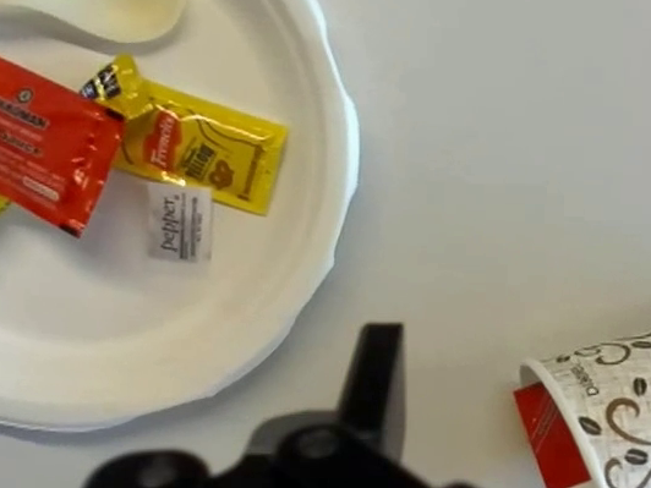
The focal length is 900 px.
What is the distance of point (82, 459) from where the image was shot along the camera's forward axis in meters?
0.402

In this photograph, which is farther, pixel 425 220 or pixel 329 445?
pixel 425 220

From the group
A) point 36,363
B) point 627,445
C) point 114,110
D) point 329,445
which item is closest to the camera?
point 329,445

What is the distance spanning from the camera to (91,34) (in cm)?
38.1

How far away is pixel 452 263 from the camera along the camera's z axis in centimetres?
37.7

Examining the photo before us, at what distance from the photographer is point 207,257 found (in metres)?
0.384

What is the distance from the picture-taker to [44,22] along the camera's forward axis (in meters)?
0.382

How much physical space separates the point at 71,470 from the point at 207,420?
61 mm

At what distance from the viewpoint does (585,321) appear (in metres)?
0.375

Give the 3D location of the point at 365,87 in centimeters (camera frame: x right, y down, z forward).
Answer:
(1.7, -6.5, 37.3)

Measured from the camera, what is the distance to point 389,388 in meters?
0.132

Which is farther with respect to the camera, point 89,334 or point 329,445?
point 89,334

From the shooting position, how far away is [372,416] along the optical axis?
126 mm

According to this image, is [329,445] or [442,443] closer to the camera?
[329,445]

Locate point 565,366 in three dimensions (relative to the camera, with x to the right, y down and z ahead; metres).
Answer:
(0.089, 0.045, 0.323)

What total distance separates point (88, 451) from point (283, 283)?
0.114m

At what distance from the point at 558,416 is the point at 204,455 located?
0.152m

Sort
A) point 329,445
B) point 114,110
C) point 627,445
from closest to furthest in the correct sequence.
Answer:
point 329,445 → point 627,445 → point 114,110

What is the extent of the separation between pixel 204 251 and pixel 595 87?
176 millimetres

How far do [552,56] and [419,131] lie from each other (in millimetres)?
64

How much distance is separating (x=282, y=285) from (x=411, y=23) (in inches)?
4.70

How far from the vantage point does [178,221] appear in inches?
15.07

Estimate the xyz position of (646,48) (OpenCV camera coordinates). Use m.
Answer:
(0.134, -0.082, 0.360)
